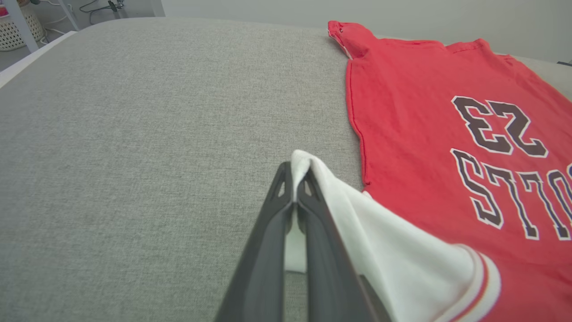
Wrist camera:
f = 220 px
Query: Can you tell if the spot at x=403, y=140 is more than 400 mm away from the camera? Reply YES or NO.
Result: NO.
Query: What's the distance to the spot at x=289, y=202 from the camera position? Use a full sentence.
Result: From the lens, the spot at x=289, y=202 is about 79 mm away.
Query: Find which of the spot at x=305, y=177 and the spot at x=159, y=189 lies farther from the camera. Use a full sentence.
Result: Out of the spot at x=305, y=177 and the spot at x=159, y=189, the one further from the camera is the spot at x=159, y=189.
Query: closer to camera: the spot at x=95, y=249 or the spot at x=468, y=23? Use a full sentence.
Result: The spot at x=95, y=249 and the spot at x=468, y=23 differ in depth, and the closer of them is the spot at x=95, y=249.
Query: depth of the spot at x=98, y=265
Use a full sentence.
Result: The distance between the lens and the spot at x=98, y=265 is 127 mm.
Query: Work out how far the spot at x=289, y=202 is from the spot at x=98, y=265. Use a full sentence.
Result: The direct distance between the spot at x=289, y=202 and the spot at x=98, y=265 works out to 136 mm.
Query: What distance is there between the spot at x=159, y=189 and the spot at x=468, y=23? Use a full sentence.
Result: The spot at x=159, y=189 and the spot at x=468, y=23 sit about 762 mm from each other.
